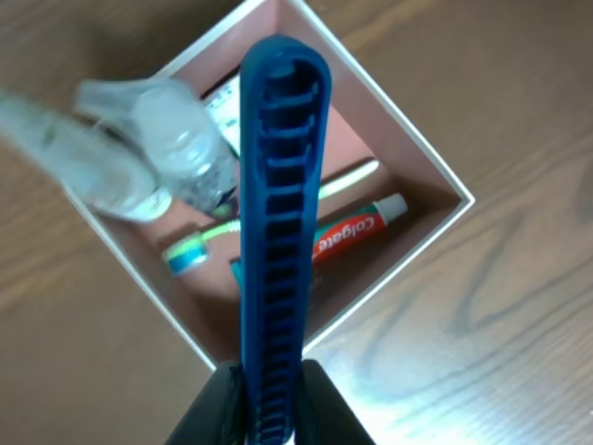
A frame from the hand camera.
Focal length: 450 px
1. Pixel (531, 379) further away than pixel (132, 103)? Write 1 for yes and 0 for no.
1
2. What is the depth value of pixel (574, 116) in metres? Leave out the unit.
0.387
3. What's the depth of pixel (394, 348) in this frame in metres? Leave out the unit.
0.368
